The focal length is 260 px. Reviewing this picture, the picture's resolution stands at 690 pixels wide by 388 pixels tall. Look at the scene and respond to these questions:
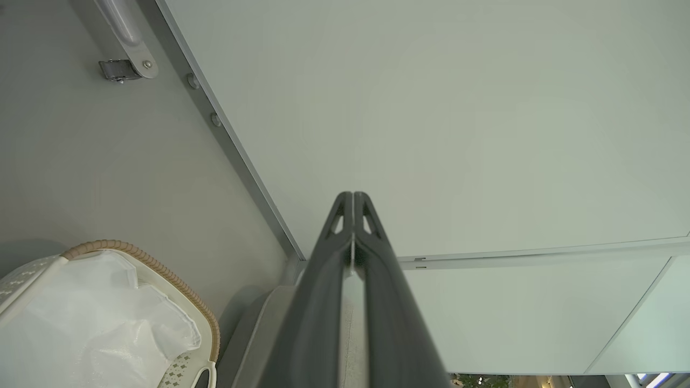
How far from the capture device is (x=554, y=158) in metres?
0.60

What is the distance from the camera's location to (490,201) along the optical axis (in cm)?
70.2

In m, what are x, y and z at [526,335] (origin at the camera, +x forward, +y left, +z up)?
(1.077, -0.764, -0.569)

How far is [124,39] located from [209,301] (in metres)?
0.56

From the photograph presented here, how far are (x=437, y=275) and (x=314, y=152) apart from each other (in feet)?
1.98

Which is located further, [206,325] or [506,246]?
[506,246]

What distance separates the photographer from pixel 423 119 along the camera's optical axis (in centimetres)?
59.3

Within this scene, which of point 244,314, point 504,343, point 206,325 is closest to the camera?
point 206,325

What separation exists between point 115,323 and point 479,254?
0.90 m

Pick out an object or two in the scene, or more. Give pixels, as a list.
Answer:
- basket (140, 255)

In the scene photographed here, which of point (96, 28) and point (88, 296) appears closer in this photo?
point (88, 296)

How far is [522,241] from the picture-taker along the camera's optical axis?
0.78 metres

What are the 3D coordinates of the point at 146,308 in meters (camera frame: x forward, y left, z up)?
(0.388, 0.311, -0.164)

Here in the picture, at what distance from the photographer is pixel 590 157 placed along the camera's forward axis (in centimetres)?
58.2

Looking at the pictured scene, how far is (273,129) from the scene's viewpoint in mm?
647

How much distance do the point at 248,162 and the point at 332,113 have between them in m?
0.28

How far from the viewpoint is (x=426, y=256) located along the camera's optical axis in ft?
2.83

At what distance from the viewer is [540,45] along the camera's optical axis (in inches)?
18.53
